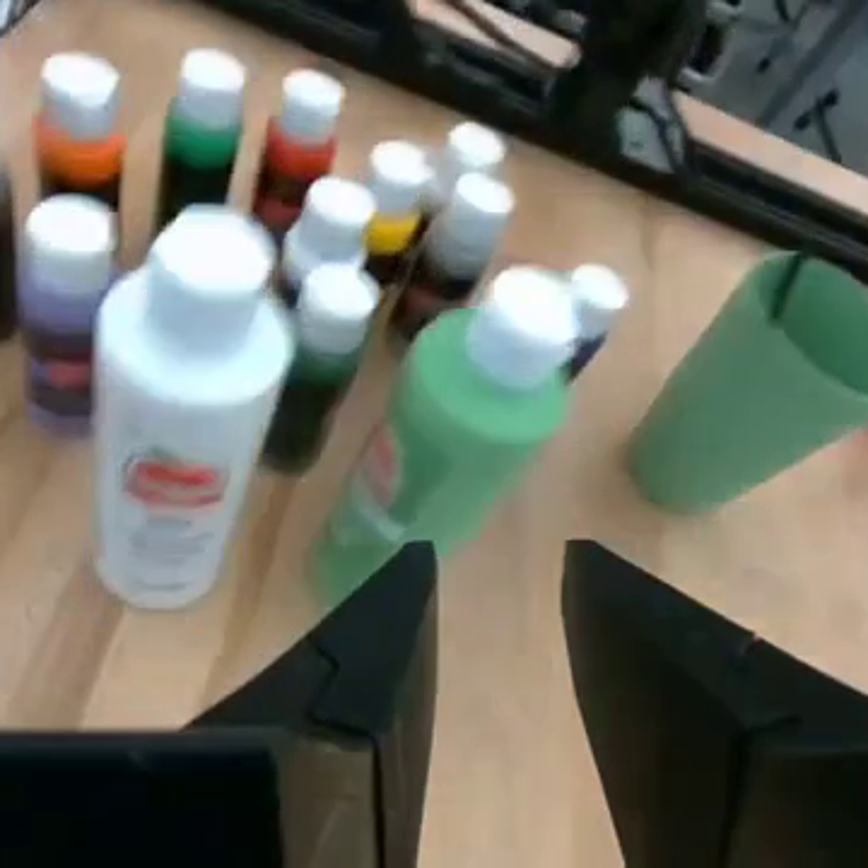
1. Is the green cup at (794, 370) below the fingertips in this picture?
no
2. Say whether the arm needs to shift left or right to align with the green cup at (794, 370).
right
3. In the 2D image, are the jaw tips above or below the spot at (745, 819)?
above
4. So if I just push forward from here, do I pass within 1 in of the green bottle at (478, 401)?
yes
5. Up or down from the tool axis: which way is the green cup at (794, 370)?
down
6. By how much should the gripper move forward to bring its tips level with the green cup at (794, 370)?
around 8.0 in
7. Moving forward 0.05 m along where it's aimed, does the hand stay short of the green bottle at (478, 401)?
yes
